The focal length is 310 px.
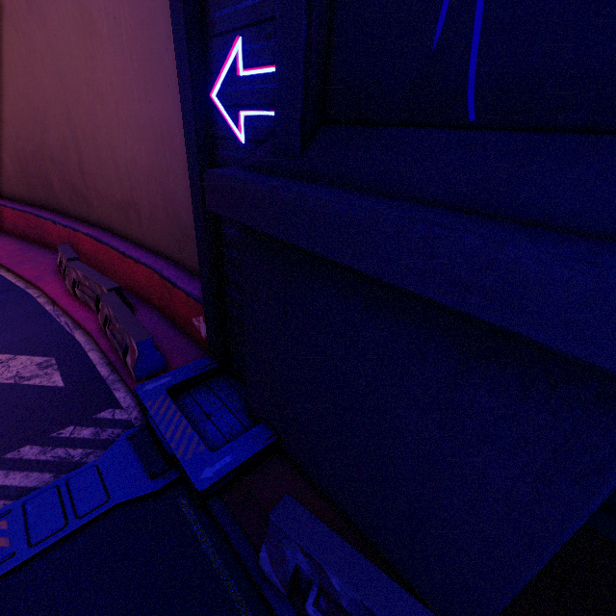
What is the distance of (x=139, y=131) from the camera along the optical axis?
7.04m

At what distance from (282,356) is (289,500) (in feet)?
5.26

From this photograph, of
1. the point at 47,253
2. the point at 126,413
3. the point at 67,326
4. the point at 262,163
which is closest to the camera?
the point at 262,163

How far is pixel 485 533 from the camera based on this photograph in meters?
2.51

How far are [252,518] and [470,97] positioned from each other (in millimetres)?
4903

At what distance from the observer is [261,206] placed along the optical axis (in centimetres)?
295

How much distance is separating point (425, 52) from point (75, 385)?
24.3 ft

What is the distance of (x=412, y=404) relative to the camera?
105 inches

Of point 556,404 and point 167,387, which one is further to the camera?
point 167,387

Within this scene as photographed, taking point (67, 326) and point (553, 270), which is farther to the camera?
point (67, 326)

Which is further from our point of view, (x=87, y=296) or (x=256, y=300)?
(x=87, y=296)

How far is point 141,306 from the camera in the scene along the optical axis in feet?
28.0

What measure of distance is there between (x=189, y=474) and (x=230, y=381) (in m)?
2.10

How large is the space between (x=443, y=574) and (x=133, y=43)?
970cm

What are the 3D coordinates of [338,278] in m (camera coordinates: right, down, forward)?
(0.28, -0.27, 2.88)

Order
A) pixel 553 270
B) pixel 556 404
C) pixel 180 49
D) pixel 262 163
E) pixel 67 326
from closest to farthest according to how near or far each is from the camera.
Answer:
pixel 553 270 < pixel 556 404 < pixel 262 163 < pixel 180 49 < pixel 67 326

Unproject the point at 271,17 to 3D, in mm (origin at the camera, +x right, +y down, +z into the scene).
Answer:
(-353, -2839, 3014)

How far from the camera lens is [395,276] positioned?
210 centimetres

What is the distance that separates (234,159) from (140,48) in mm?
4294

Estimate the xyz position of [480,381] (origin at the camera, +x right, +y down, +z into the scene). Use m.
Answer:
(1.22, 0.52, 2.17)

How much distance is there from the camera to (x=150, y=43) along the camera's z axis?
5.73m

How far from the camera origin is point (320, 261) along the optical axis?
2.98 meters

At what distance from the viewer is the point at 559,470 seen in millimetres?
1961
